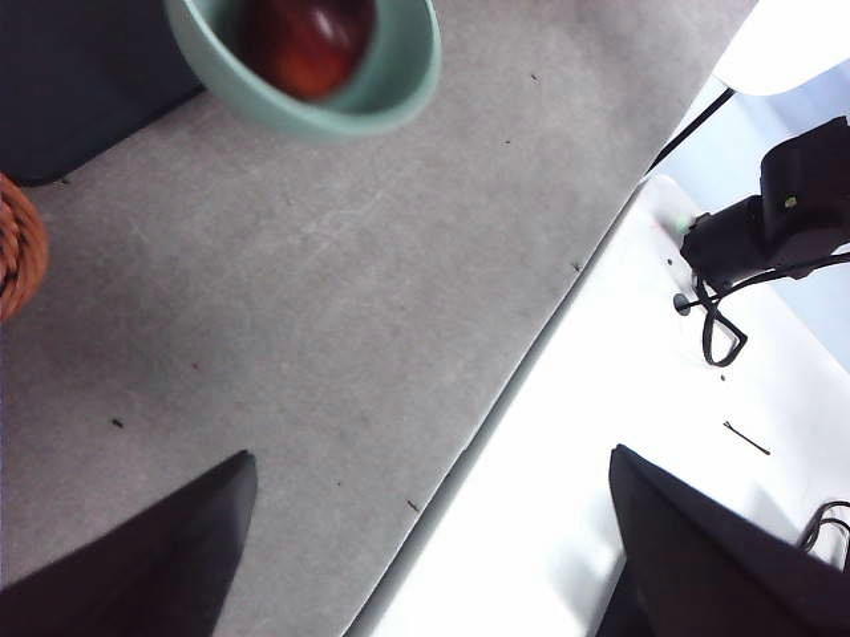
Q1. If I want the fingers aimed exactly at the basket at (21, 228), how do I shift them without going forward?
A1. Left by 158 mm, up by 23 mm.

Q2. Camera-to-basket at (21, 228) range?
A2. Approx. 230 mm.

